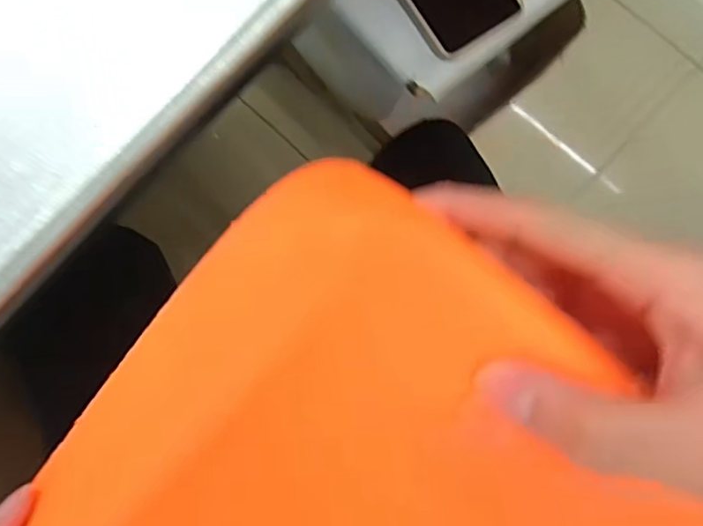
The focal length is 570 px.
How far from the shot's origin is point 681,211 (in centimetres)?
114.6

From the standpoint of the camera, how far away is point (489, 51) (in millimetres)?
488

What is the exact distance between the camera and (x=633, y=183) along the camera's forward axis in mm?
1180

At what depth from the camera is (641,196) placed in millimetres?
1178

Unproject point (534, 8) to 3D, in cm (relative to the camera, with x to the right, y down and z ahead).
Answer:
(15.0, -21.9, 49.5)

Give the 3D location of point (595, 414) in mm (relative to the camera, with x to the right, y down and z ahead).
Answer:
(53, 33, 142)

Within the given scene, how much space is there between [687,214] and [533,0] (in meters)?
0.800

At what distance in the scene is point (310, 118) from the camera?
3.519ft

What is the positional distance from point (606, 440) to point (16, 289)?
0.202 metres

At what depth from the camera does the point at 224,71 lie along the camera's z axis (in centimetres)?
21.1

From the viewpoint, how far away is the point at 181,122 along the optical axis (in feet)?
0.700

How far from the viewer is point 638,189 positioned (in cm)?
118.1

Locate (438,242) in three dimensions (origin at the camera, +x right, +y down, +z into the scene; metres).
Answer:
(0.021, -0.006, 0.153)

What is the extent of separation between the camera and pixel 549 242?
0.595ft
